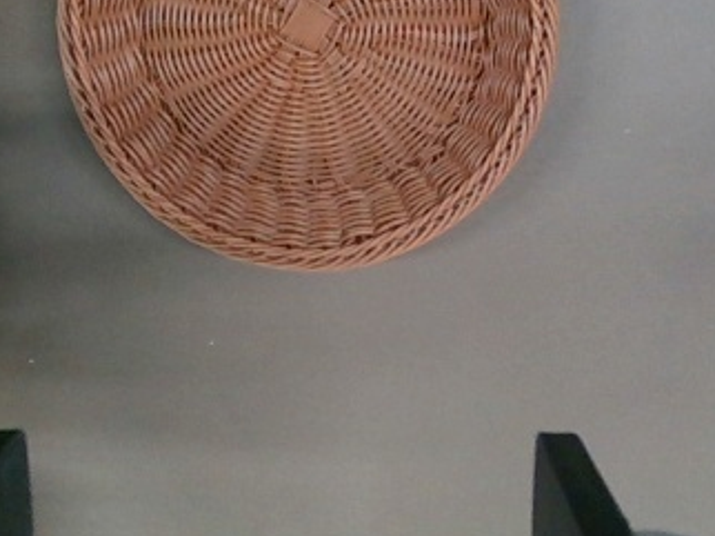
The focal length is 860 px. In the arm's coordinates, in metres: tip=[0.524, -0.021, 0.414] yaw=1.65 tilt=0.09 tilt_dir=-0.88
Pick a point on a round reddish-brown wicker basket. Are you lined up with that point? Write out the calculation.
Round reddish-brown wicker basket: at (305, 43)
Where the gripper would land: (375, 116)
Gap right in the picture ≈ -0.043 m
Gap up in the picture ≈ 0.048 m
Picture right, in the arm's axes = (cos(yaw), sin(yaw)) = (cos(1.65), sin(1.65)) = (-0.079, 0.997)
Picture up, in the arm's axes = (-sin(yaw), cos(yaw)) = (-0.997, -0.079)
Move = gap right × picture right + gap up × picture up = -0.043 × (-0.079, 0.997) + 0.048 × (-0.997, -0.079) = (-0.044, -0.047) m
New position = tip + move = (0.524, -0.021) + (-0.044, -0.047) = (0.480, -0.068) m
Distance to move = √((-0.044)² + (-0.047)²) = 0.064 m
Lined up (within 0.02 m)? 0.064 ≥ 0.02, so no
